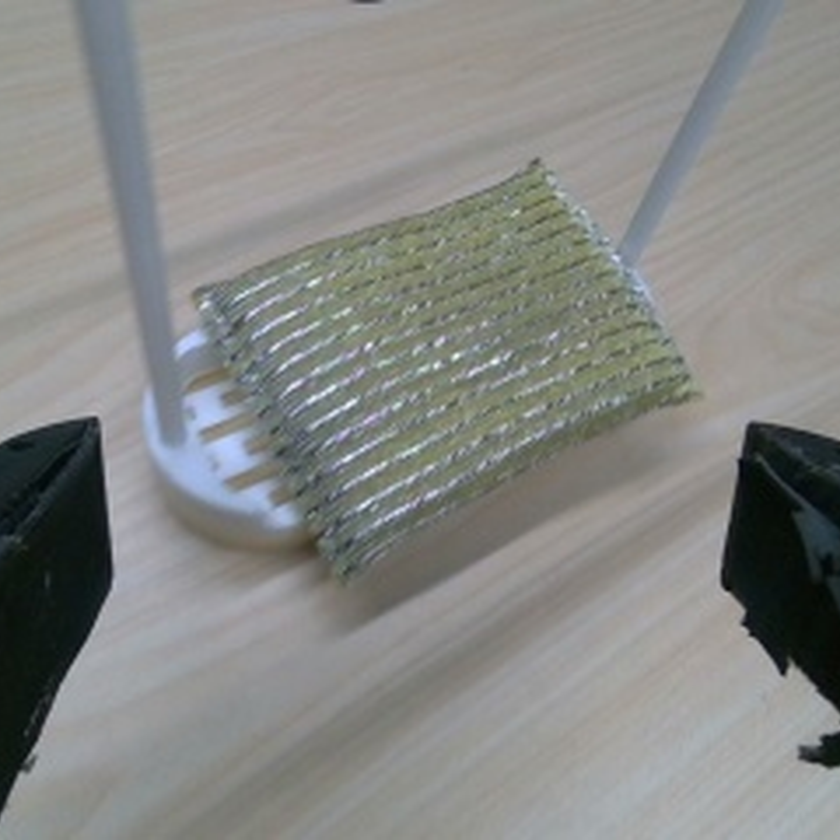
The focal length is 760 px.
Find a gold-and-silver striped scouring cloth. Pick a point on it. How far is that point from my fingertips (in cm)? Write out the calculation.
Where the fingertips would meet: at (415, 470), depth ≈ 11.4 cm
Gold-and-silver striped scouring cloth: at (446, 341), depth ≈ 21.8 cm
Ahead = object depth − fingertip depth = 21.8 − 11.4 = 10.4 cm
Right of the fingertips ≈ 1.8 cm
Down from the fingertips ≈ -3.0 cm
Distance = √(ahead² + right² + down²) = √(10.4² + 1.8² + (-3.0)²) = 11.0 cm
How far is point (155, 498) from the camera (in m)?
0.226
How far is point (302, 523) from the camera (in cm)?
20.8
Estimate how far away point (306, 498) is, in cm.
20.5
